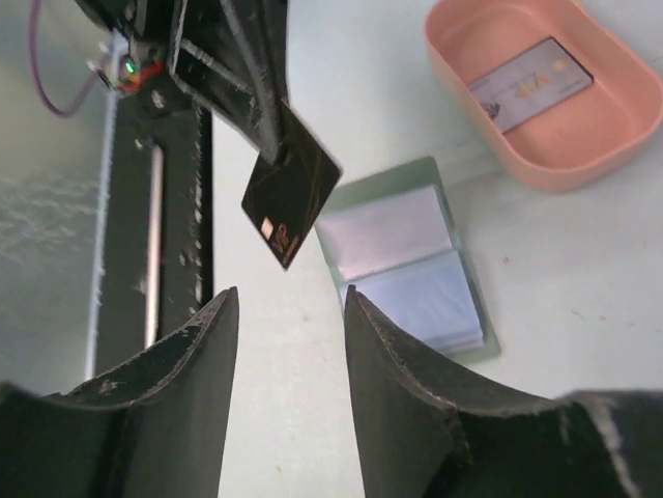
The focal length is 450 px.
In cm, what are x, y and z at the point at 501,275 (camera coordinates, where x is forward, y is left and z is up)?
(33.9, -12.4, -1.9)

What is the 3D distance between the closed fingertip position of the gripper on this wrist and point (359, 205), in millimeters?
197

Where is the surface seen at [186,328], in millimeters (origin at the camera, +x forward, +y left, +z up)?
(105, 35, -19)

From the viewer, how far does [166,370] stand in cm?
8.0

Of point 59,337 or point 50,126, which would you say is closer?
point 59,337

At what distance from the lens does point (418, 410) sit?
6.1cm

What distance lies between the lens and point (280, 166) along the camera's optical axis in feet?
0.761

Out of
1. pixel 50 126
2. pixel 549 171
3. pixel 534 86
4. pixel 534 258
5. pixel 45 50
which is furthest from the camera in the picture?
pixel 45 50

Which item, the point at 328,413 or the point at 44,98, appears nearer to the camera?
the point at 328,413

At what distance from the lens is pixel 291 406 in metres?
0.354

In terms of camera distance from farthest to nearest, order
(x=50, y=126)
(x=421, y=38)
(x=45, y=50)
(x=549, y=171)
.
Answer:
(x=45, y=50)
(x=50, y=126)
(x=421, y=38)
(x=549, y=171)

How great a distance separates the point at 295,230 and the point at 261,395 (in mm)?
186

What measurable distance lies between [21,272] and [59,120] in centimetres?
20.0

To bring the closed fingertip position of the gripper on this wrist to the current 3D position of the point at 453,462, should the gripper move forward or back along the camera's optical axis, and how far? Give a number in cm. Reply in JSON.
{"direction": "back", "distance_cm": 9.6}

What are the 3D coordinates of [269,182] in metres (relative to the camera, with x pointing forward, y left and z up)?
(0.240, 0.034, 0.036)

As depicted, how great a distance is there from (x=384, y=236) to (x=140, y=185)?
280 millimetres

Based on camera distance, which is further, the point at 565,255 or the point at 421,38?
the point at 421,38

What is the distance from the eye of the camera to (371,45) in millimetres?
436

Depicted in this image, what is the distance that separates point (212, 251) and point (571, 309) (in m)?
0.300

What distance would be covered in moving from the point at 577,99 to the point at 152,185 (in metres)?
0.396

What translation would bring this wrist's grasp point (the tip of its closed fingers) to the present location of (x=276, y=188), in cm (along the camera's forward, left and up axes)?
(8.9, 1.6, 4.9)

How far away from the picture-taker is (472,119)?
36.7cm

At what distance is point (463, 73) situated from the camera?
15.58 inches

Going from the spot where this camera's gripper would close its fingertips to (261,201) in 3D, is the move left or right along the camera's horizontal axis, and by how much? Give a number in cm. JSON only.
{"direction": "left", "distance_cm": 2.6}

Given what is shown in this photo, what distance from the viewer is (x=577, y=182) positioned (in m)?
0.327

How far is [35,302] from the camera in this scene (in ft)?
1.512

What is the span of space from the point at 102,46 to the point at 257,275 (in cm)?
40.3
